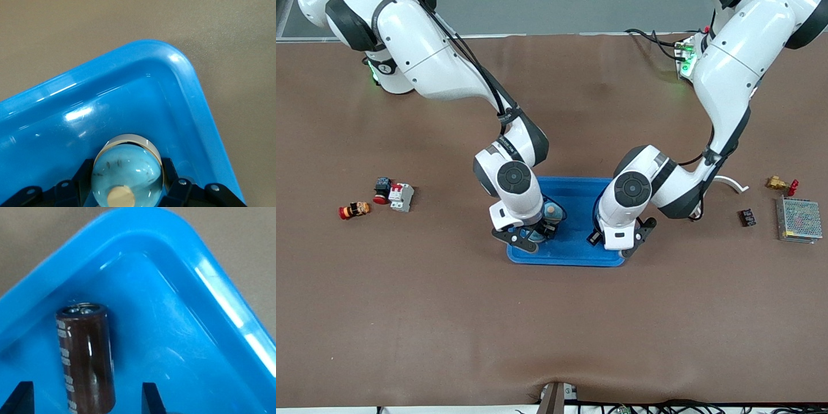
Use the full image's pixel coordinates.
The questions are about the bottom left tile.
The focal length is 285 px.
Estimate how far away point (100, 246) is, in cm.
13.6
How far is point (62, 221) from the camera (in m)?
0.165
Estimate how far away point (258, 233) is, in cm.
16.5
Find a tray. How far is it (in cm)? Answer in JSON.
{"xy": [138, 217], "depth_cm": 13.2}
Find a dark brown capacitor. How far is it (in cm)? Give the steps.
Pixel: (85, 361)
Endpoints: (62, 363), (111, 358)
Span in pixels = sqrt((111 - 62)**2 + (363 - 358)**2) = 49 px
True span ~ 2.8 cm
Distance from the camera = focal length * true span / span in pixels = 285 * 2.8 / 49 = 16.3 cm
